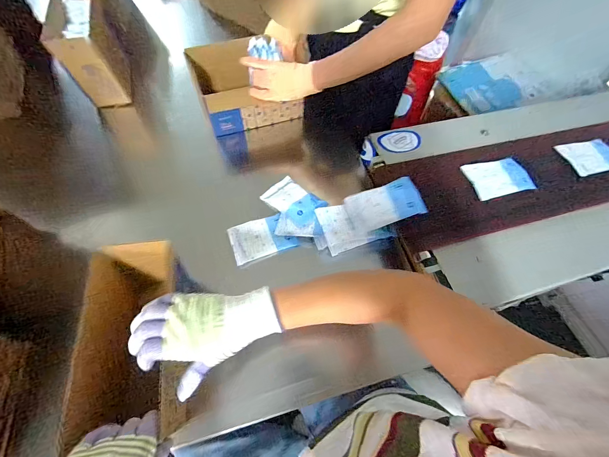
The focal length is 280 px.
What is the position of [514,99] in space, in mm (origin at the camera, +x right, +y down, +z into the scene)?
(859, -527, 1140)

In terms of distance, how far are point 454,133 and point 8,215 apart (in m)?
1.278

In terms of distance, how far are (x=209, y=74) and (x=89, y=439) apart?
69.2 centimetres

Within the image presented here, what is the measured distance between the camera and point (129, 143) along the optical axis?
0.783 metres

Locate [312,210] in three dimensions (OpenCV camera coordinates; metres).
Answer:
(0.018, -0.038, 0.579)

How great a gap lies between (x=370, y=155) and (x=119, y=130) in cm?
67.4

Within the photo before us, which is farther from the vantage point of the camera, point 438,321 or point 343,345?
point 343,345

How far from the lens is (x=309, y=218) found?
0.573 metres

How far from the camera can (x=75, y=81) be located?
68.8 centimetres

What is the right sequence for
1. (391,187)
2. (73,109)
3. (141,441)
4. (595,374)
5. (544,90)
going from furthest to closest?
1. (544,90)
2. (73,109)
3. (391,187)
4. (141,441)
5. (595,374)

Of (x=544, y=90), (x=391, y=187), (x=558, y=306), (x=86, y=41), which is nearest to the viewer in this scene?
(x=391, y=187)

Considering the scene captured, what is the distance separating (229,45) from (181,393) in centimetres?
68.2

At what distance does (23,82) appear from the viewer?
753mm

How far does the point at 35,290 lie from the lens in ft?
2.020

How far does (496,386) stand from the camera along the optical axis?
0.694 ft

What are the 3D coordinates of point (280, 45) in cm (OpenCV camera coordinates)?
(-5.3, -41.2, 63.1)

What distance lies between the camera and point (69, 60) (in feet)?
2.113

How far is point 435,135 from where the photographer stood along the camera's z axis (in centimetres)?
110.3

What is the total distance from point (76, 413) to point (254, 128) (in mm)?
634

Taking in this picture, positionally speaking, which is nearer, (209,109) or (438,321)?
(438,321)

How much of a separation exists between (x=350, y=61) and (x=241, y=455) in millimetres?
825

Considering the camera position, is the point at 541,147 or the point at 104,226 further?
the point at 104,226

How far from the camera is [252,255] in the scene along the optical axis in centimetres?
55.9
